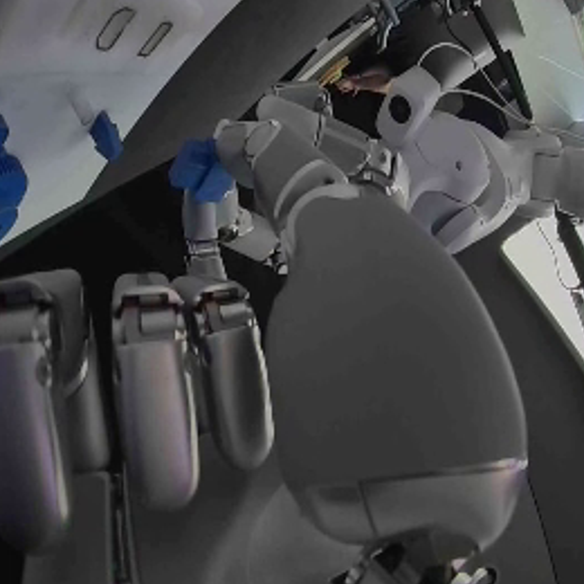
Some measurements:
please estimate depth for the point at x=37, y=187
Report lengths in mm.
The point at x=37, y=187 sits about 166 mm away.

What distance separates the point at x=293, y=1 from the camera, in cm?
The depth is 26.4 cm.

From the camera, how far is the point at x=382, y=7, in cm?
About 111.1 cm from the camera.

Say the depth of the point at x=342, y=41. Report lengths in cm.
136.1 cm from the camera.

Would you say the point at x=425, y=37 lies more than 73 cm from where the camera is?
Yes

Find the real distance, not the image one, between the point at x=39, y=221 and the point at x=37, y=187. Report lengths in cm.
Somewhere around 6.4 cm.

